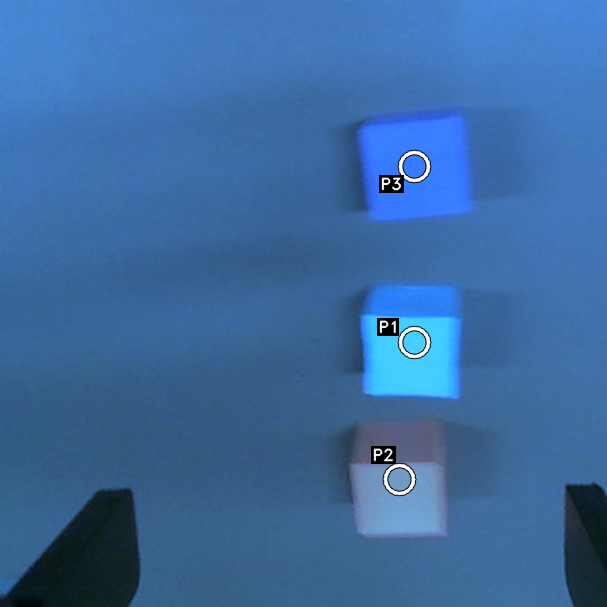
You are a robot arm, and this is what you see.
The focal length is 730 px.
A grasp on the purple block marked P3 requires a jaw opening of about 6.4 cm.
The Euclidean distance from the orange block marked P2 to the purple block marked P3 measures 23.2 cm.
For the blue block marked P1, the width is 6.8 cm.
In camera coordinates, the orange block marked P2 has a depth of 52.5 cm.
